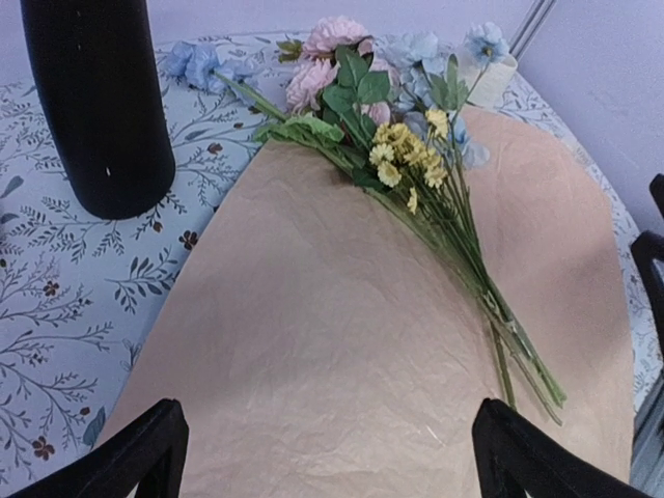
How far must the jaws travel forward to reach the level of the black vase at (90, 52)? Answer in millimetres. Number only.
110
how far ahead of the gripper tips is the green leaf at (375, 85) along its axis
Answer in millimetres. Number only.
298
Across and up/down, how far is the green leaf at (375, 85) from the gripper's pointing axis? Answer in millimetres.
right 44, then up 90
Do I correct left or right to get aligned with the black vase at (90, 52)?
left
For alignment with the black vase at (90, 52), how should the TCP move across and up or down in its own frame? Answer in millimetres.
left 130, then up 120
